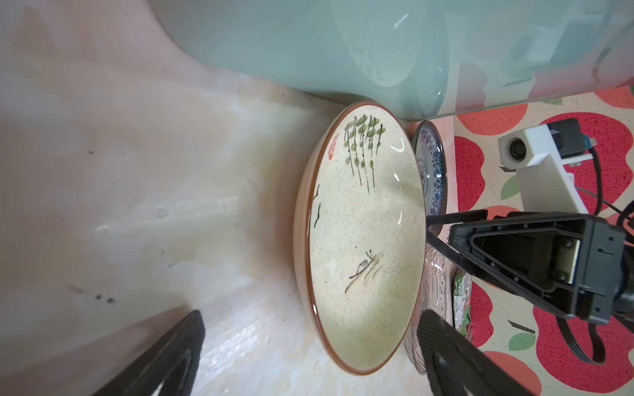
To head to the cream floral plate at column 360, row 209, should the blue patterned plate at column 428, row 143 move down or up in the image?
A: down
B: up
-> A
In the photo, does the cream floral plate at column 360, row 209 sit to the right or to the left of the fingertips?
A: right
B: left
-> A
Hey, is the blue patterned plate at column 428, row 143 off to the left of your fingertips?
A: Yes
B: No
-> B
